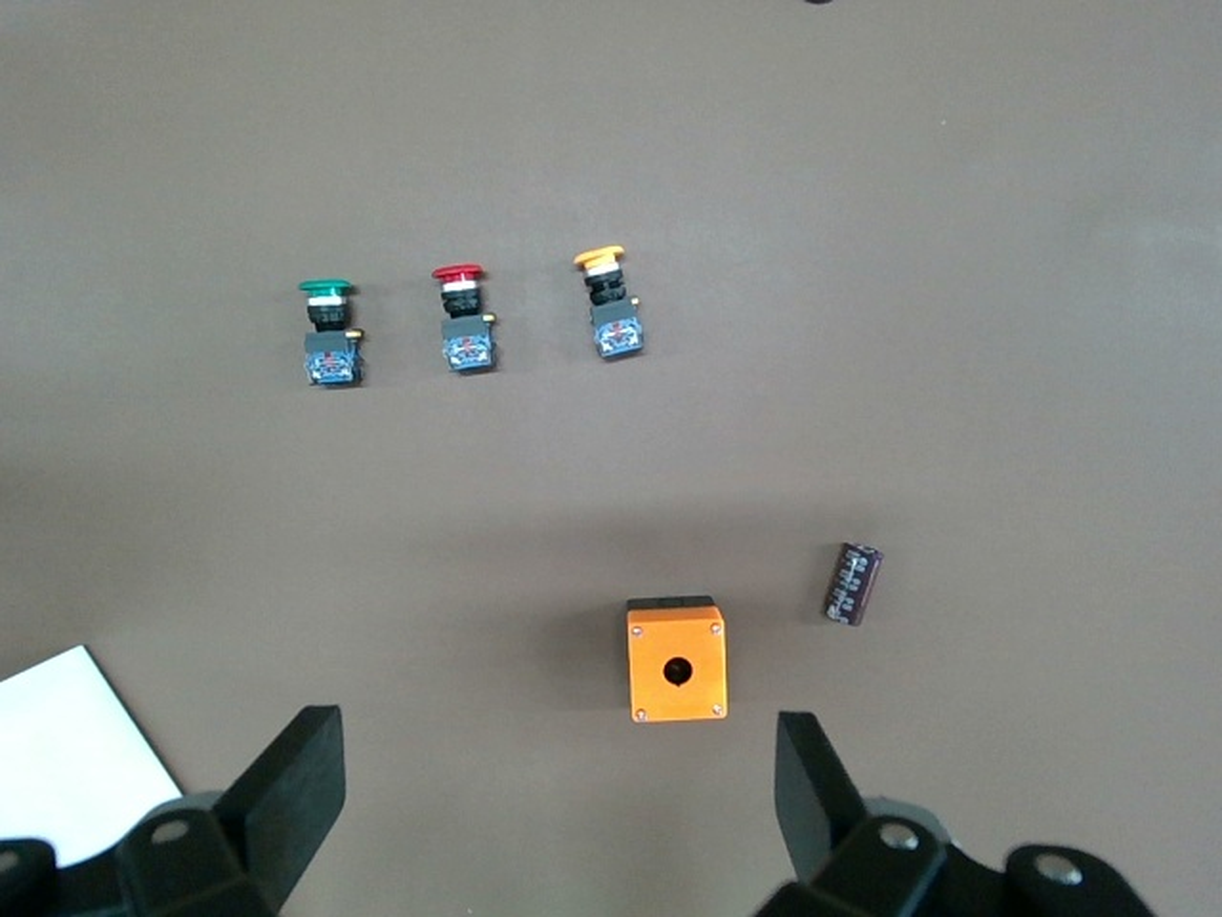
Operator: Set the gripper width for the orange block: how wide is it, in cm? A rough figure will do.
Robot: 7
